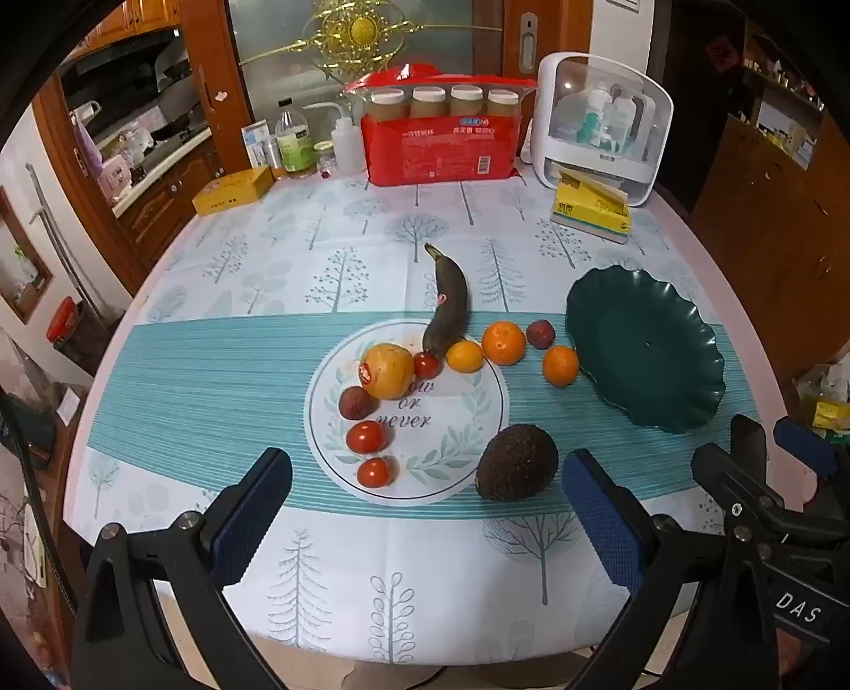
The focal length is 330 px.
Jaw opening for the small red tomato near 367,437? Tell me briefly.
roughly 35 mm

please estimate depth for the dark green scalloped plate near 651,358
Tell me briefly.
It's roughly 321 mm from the lens.

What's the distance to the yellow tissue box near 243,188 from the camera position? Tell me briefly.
Its depth is about 543 mm.

